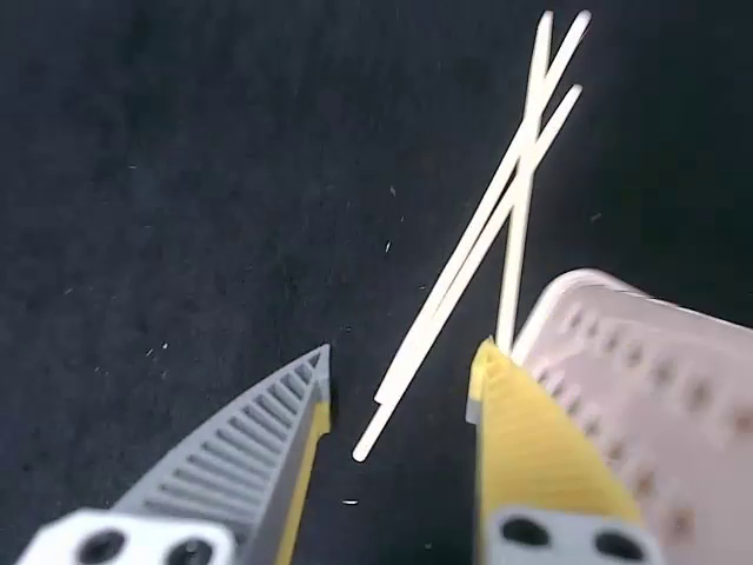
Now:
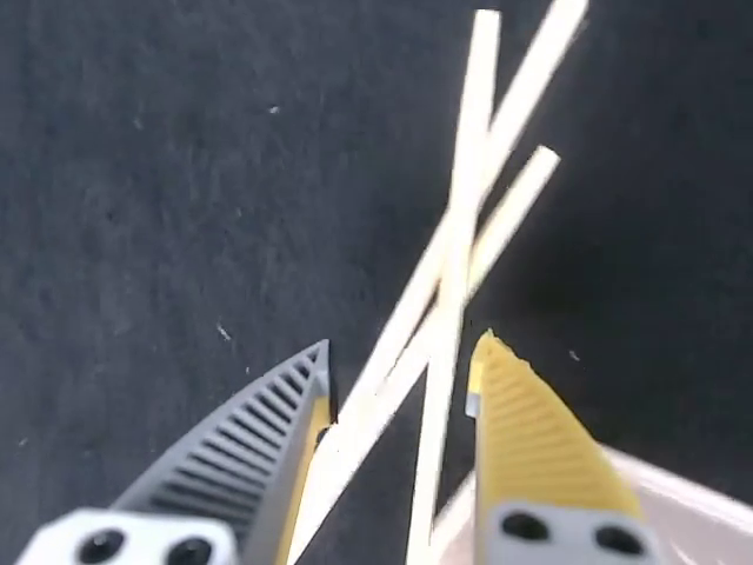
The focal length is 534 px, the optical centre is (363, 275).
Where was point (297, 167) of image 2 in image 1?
[441, 96]
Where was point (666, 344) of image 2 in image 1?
[637, 207]
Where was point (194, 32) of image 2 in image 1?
[401, 30]
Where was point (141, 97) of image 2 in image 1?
[370, 58]
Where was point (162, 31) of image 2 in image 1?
[386, 29]
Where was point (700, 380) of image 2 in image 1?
[660, 233]
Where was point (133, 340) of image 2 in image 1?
[338, 196]
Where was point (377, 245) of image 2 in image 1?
[479, 140]
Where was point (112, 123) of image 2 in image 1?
[353, 70]
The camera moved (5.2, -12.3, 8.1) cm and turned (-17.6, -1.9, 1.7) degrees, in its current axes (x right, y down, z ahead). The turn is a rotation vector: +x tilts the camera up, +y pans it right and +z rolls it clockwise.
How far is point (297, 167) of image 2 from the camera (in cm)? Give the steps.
Same point in image 1: (441, 96)
Lens distortion: small
Corrected for the turn = (441, 96) rotated by (17.6, 1.9, -1.7) degrees = (466, -120)
Shift in y = -120 - 167 = -287 px
Pixels from centre = -120 - 275 = -395 px
Depth = (focal length × move down - pixels from centre × move ahead) / shift = (534 × (-12.3) - (-395) × 8.1) / (-287) = (-6568.2 - (-3199.5)) / (-287) = -3368.7 / (-287) = 11.7 cm
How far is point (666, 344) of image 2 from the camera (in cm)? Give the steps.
Same point in image 1: (637, 207)
Lens distortion: small
Corrected for the turn = (637, 207) rotated by (17.6, 1.9, -1.7) degrees = (683, 15)
Shift in y = 15 - 344 = -329 px
Pixels from centre = 15 - 275 = -260 px
Depth = (focal length × move down - pixels from centre × move ahead) / shift = (534 × (-12.3) - (-260) × 8.1) / (-329) = (-6568.2 - (-2106)) / (-329) = -4462.2 / (-329) = 13.6 cm
